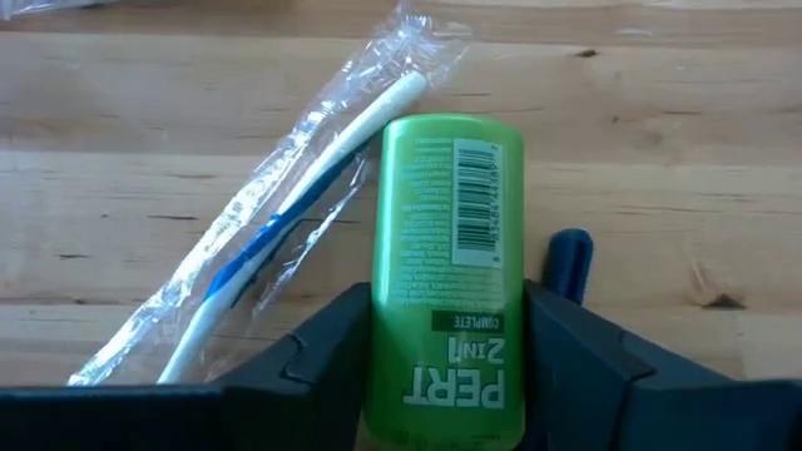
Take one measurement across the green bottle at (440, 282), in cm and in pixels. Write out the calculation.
Real size: about 3.6 cm
Opposite edges: (371, 282), (523, 282)
Size in pixels = 523 - 371 = 152 px
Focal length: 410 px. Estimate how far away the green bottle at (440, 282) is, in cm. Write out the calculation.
Depth = focal length * real size / size in pixels = 410 * 3.6 / 152 = 9.7 cm
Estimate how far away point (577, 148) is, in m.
0.130
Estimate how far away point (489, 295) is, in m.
0.092
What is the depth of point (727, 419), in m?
0.042
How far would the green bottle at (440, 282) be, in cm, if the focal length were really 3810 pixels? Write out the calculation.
Depth = focal length * real size / size in pixels = 3810 * 3.6 / 152 = 90.2 cm
